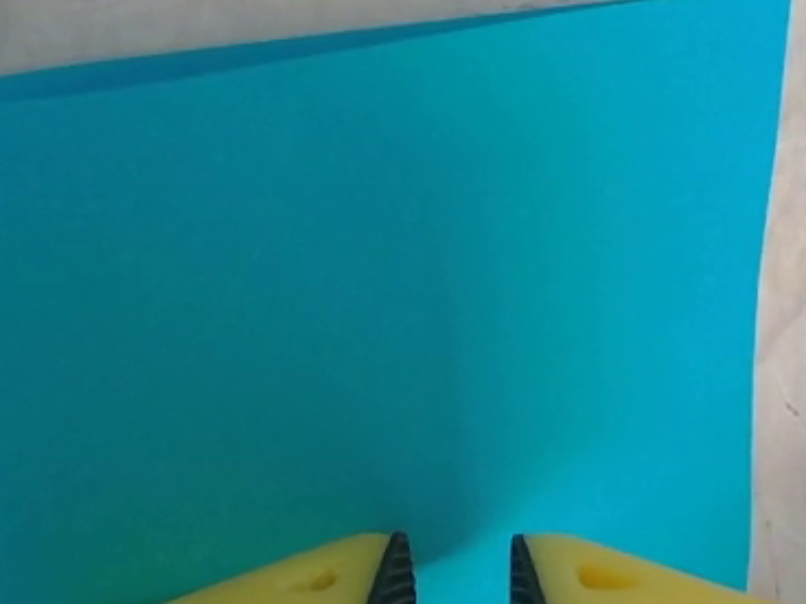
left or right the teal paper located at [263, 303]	Left
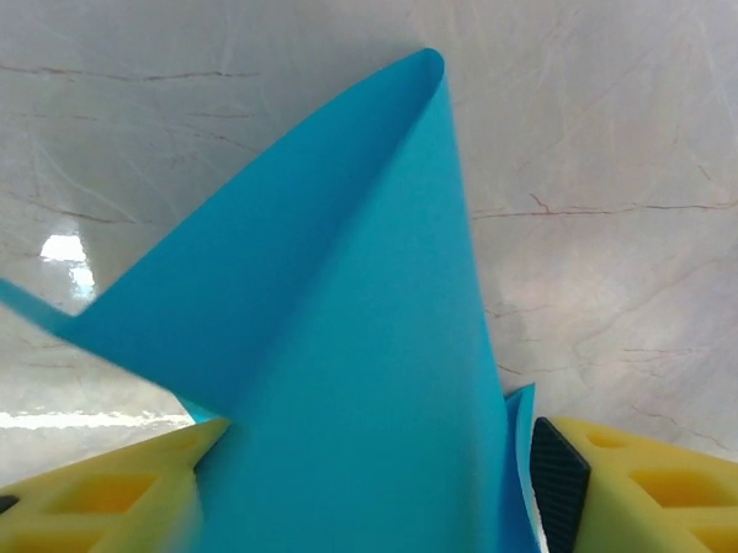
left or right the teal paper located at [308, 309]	Left
